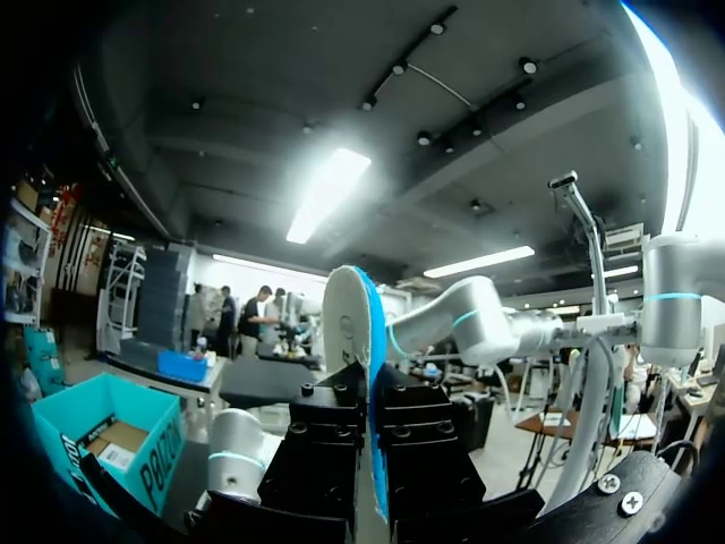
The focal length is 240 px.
[request] how far away is pixel [418, 280] from pixel [348, 153]
Answer in m. Leave out the unit.
[reply] 4.37
[request] What's the straight distance from pixel [269, 248] over to pixel [401, 133], in m? Leave out the unit.
[reply] 4.44
[request] If I'm looking through this camera, how far away is pixel [532, 305], in m? Leave out the unit.
[reply] 5.65
[request] How much extra distance from the camera does pixel [401, 133] have compared with pixel [348, 153], in m? Leave out the unit.
[reply] 0.61
[request] Depth to pixel [269, 248], please. Answer in m. Leave out the unit.
[reply] 5.55
[request] which one closer to camera, pixel [344, 134] or pixel [482, 197]?
[reply] pixel [344, 134]
[request] What's the z-distance of pixel [418, 280] from the camera, in m? Leave out the unit.
[reply] 5.67
